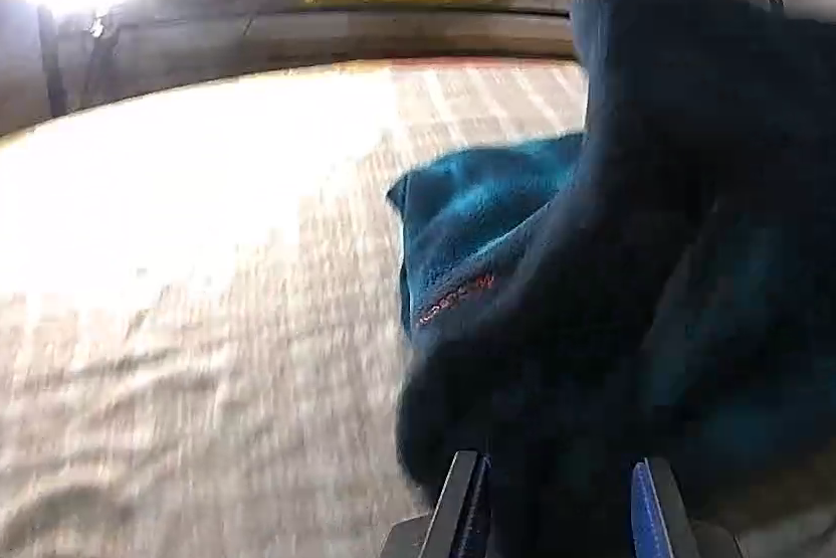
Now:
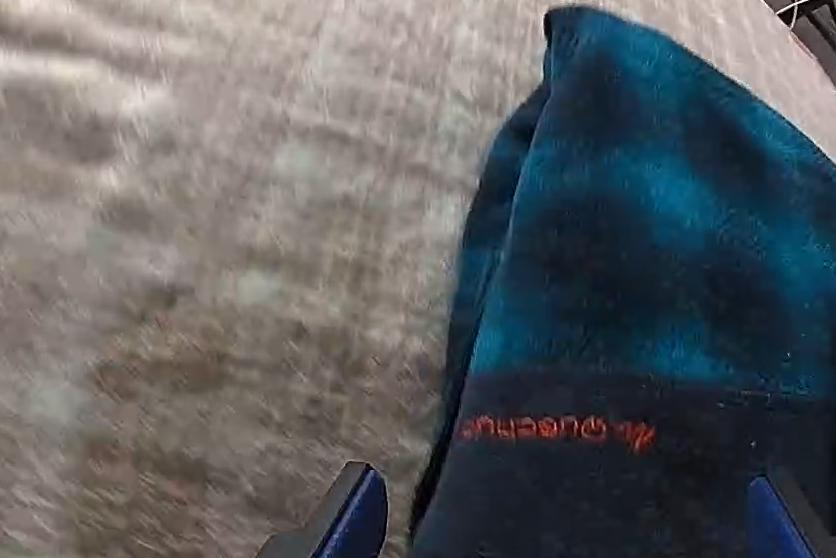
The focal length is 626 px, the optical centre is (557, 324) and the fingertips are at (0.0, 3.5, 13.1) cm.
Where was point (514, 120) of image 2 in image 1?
[402, 271]
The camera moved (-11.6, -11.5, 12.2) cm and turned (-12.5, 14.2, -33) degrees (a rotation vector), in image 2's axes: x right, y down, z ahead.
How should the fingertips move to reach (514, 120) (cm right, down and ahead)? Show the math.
Same point in image 1: (402, 271)
Lens distortion: small
Corrected for the turn = (402, 271) rotated by (12.5, -14.2, 33) degrees = (323, -14)
Parallax in x = 323 - 514 = -191 px
Pixels from centre = 323 - 557 = -234 px
Depth = (focal length * move right - pixels from centre * move ahead) / parallax = (626 * (-11.6) - (-234) * 12.2) / (-191) = (-7261.6 - (-2854.8)) / (-191) = -4406.8 / (-191) = 23.1 cm
Right of the camera: about -1.6 cm
Down from the camera: about -7.8 cm
Offset = (right, down, depth) - fingertips = (-1.6, -7.8, 23.1) - (0.0, 3.5, 13.1) = (-1.6, -11.3, 10.0) cm
Between the fingers? no
